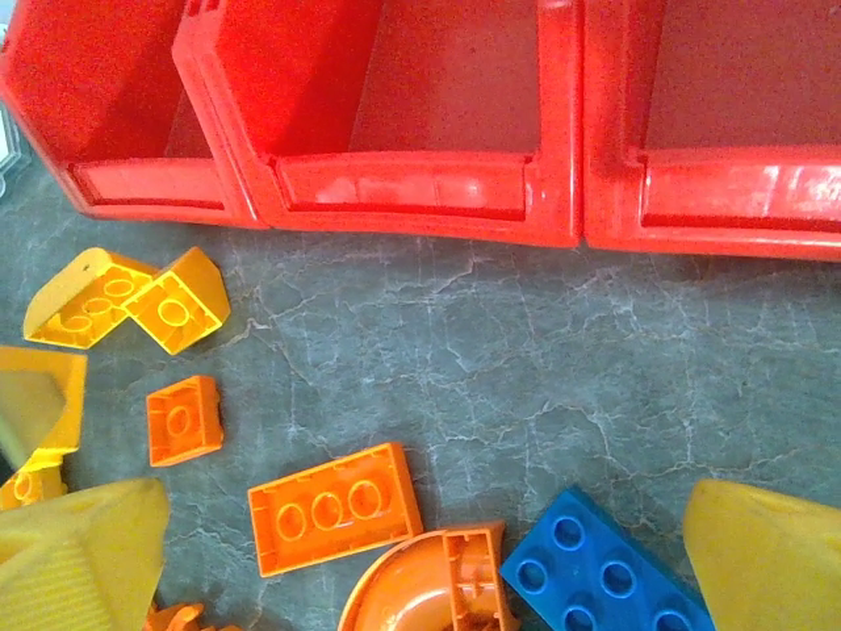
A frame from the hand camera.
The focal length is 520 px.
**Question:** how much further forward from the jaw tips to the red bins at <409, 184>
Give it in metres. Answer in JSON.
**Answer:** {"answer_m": 0.098}

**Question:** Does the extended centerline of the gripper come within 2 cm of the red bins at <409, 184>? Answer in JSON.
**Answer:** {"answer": false}

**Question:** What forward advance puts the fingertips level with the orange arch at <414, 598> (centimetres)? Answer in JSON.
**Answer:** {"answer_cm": 3.8}

